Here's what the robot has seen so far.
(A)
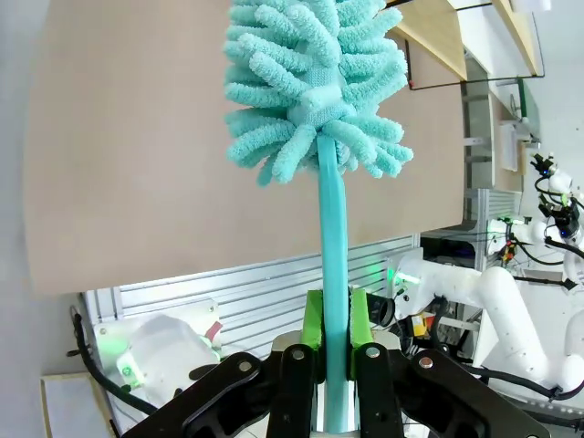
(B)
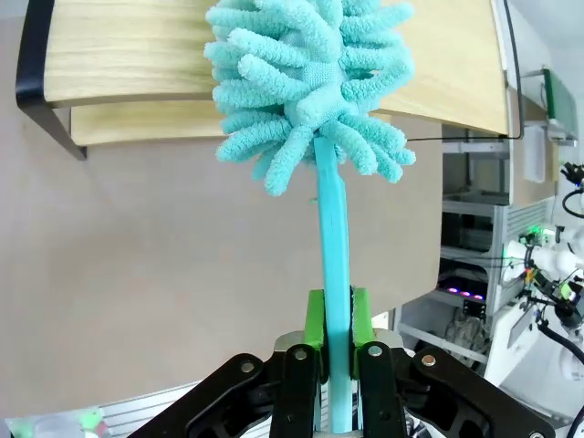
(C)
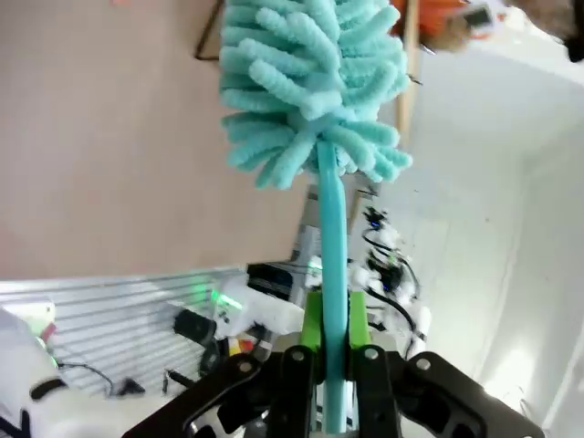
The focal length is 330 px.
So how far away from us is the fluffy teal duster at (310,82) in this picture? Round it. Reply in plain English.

0.12 m, roughly.

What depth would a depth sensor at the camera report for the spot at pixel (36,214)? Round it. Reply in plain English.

The spot at pixel (36,214) sits about 0.30 m away.

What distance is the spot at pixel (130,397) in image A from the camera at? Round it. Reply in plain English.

The camera is 0.41 m from the spot at pixel (130,397) in image A.

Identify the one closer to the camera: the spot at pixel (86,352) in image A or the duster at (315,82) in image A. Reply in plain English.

That's the duster at (315,82) in image A.

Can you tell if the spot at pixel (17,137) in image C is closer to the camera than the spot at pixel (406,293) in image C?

Yes.

